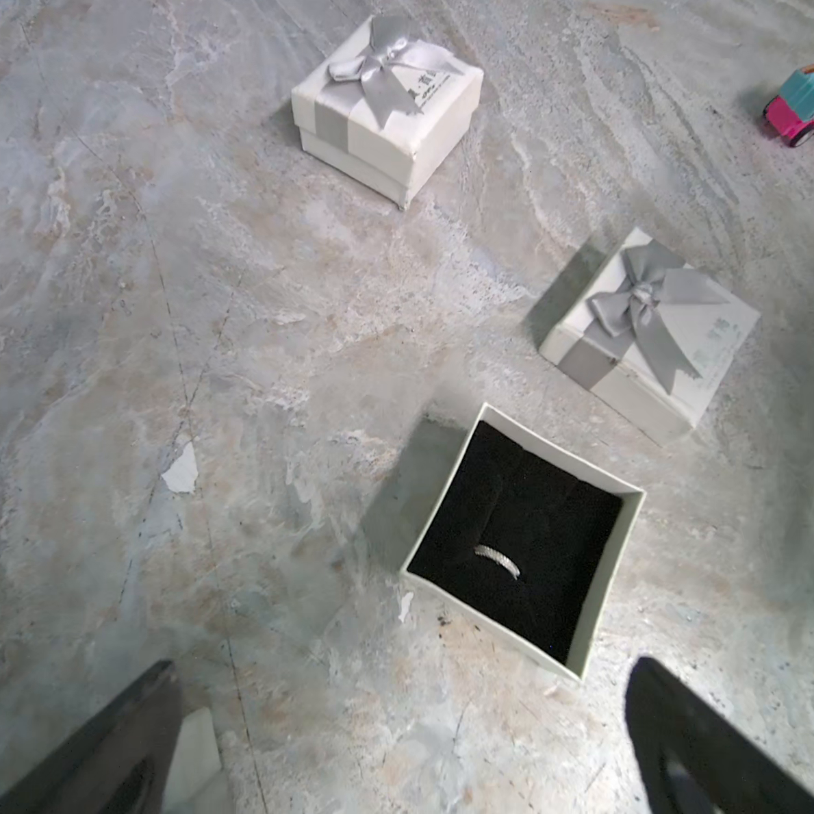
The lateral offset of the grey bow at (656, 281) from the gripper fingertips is 121 mm right.
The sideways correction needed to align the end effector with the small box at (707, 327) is 141 mm right.
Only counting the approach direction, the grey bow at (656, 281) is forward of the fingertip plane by 160 mm.
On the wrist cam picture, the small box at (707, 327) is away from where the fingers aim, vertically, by 24 mm up.
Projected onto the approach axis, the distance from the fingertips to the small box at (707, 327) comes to 145 mm.
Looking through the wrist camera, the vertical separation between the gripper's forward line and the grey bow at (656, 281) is 40 mm up.
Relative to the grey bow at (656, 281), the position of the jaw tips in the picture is lower.
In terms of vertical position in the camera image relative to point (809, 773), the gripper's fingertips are further up.
